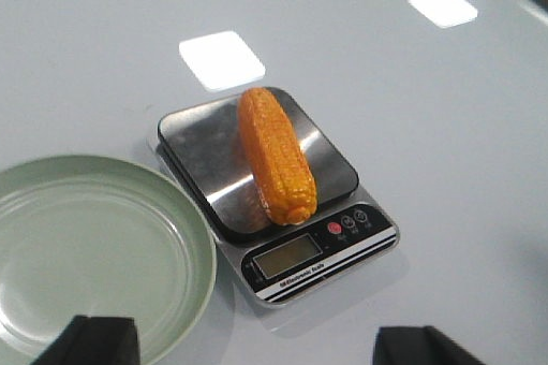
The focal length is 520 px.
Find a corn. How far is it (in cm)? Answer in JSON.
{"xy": [282, 176], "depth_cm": 38.8}
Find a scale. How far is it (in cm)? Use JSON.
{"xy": [280, 262], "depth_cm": 40.5}
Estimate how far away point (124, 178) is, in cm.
43.6
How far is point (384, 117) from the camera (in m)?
0.573
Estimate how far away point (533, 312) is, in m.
0.450
